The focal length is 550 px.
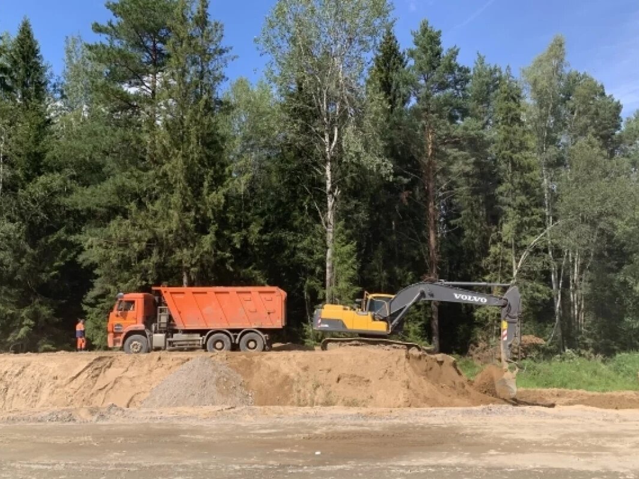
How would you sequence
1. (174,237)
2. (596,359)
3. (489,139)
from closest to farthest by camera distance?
(174,237) < (596,359) < (489,139)

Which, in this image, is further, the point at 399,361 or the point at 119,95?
the point at 119,95

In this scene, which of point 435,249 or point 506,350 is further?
point 435,249

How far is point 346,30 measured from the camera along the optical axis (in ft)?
93.5

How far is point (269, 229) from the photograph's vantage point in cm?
3047

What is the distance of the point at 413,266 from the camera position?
3540 centimetres

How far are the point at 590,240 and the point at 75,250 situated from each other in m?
31.2

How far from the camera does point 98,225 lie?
3026 cm

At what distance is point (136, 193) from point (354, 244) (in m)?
11.6

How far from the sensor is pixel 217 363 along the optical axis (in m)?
17.6

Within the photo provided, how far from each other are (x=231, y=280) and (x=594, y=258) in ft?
83.8

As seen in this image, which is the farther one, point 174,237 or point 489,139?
point 489,139

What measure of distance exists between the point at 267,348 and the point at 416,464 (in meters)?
12.8

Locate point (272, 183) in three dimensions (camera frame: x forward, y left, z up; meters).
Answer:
(31.18, 2.67, 3.18)

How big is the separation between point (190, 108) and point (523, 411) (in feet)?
68.0

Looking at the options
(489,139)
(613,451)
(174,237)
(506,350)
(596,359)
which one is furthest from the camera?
(489,139)

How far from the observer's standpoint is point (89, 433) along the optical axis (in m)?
12.5

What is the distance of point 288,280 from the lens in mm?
31994

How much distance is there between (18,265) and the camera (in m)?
28.8

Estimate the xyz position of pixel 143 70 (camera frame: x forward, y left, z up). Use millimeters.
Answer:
(30844, 9764, 9401)

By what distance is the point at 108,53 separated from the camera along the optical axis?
1156 inches

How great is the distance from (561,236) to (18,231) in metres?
30.6

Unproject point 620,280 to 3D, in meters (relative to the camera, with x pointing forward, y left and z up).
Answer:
(35.14, -19.20, -2.61)
